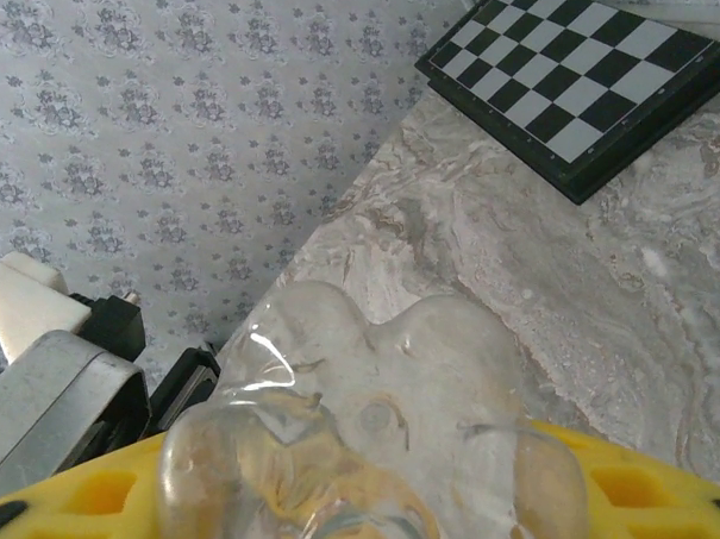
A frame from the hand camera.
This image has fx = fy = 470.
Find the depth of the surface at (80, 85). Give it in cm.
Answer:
54 cm
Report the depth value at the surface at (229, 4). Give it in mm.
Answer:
582 mm
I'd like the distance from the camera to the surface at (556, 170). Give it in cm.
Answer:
46 cm
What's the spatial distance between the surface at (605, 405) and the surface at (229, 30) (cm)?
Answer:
60 cm
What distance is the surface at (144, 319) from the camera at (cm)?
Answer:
72 cm
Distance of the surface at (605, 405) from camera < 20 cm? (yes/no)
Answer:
no
